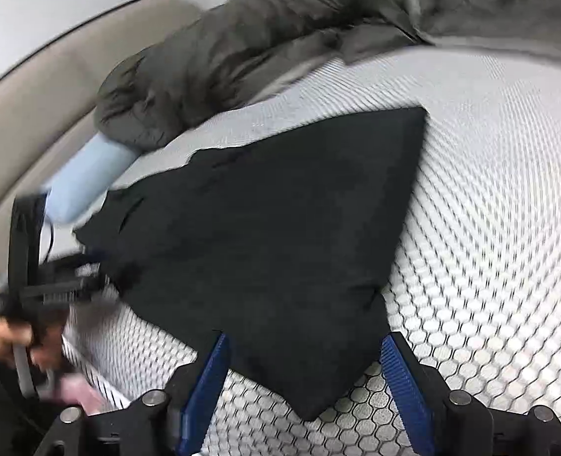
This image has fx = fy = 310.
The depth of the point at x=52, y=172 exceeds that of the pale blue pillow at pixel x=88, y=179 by 192 millimeters.
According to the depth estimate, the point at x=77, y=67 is 1089 millimeters from the camera.
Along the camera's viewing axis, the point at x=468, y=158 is 247 millimeters out.
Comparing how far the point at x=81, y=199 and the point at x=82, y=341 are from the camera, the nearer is the point at x=82, y=341.
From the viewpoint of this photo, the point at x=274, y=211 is 273 millimeters away.
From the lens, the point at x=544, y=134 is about 222 millimeters away.
